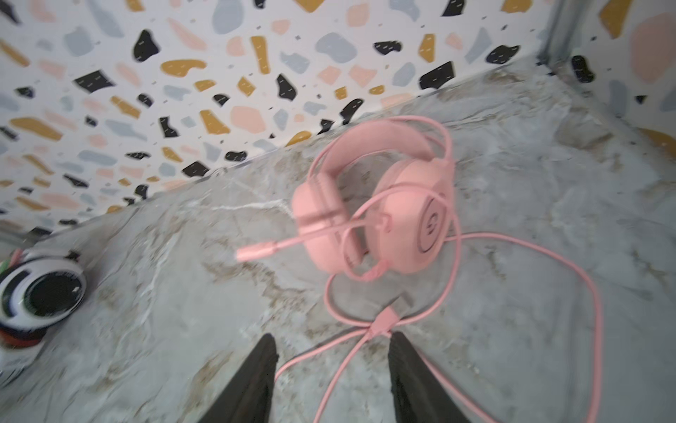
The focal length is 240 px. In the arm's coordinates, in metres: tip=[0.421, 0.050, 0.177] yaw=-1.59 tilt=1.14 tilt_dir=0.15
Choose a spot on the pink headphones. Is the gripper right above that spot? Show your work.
Pink headphones: pixel (409, 215)
Spot straight below the gripper: (390, 373)
Error right in the picture ≈ 0.043 m
Error up in the picture ≈ 0.089 m
Picture right, in the arm's axes = (cos(yaw), sin(yaw)) = (cos(-1.59), sin(-1.59)) = (-0.019, -1.000)
Picture up, in the arm's axes = (-sin(yaw), cos(yaw)) = (1.000, -0.019)
Move = error right × picture right + error up × picture up = 0.043 × (-0.019, -1.000) + 0.089 × (1.000, -0.019) = (0.088, -0.045) m
Goal = tip + move = (0.421, 0.050) + (0.088, -0.045) = (0.509, 0.005) m
Distance to move = √(0.088² + (-0.045)²) = 0.099 m
Lined up (within 0.02 m)? 0.099 ≥ 0.02, so no
